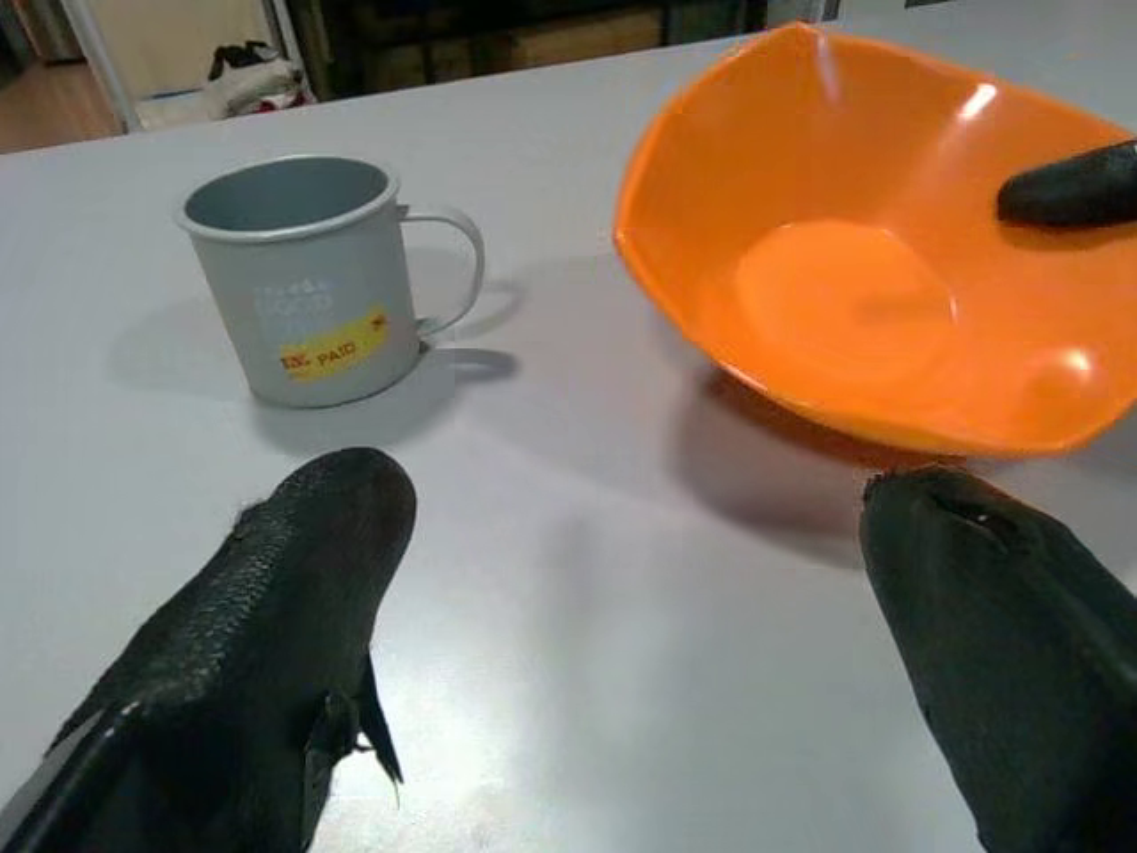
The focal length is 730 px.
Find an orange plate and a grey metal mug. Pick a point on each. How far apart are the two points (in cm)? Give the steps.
Orange plate: at (807, 223), depth ≈ 33.0 cm
Grey metal mug: at (297, 235), depth ≈ 24.1 cm
Offset in the image plane ≈ 20.0 cm
Depth offset = 33.0 − 24.1 = 8.9 cm
Straight-line distance = √(offset in the image plane² + depth offset²) = √(20.0² + 8.9²) = 21.9 cm
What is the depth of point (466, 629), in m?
0.220
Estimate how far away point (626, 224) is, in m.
0.247
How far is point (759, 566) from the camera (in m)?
0.233
